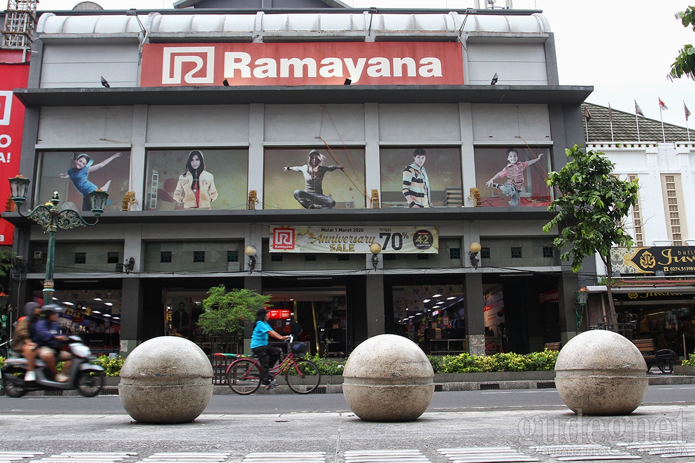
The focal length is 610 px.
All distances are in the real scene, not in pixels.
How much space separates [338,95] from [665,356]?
16.8 meters

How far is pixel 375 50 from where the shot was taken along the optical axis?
28453 mm

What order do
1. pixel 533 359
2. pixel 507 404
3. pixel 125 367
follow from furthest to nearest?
pixel 533 359 > pixel 507 404 > pixel 125 367

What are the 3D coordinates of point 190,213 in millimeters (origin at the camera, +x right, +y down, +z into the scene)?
(-6558, -739, 25484)

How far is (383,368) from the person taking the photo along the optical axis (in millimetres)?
8094

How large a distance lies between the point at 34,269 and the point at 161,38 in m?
12.0

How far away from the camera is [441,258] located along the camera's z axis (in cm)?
2739

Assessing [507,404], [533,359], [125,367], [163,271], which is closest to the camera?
[125,367]

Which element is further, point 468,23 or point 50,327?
point 468,23

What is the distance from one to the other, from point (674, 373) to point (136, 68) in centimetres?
2583

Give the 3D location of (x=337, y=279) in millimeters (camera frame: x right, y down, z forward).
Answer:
(-491, 2314, 29484)

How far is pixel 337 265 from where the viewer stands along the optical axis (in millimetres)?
27094

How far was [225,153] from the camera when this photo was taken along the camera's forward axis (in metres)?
27.8

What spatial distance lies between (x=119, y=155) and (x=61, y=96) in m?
3.45

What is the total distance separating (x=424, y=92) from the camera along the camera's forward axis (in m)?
27.2

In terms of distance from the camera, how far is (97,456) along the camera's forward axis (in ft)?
18.8

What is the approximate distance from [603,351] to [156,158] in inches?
919

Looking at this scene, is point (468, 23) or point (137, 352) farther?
point (468, 23)

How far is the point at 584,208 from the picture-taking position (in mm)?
21141

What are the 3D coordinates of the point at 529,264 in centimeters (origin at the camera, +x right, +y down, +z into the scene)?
(812, 149, 2723)

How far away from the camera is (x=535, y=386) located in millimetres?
18641

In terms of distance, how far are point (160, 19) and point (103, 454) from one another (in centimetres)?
2720

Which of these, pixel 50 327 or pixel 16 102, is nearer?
pixel 50 327
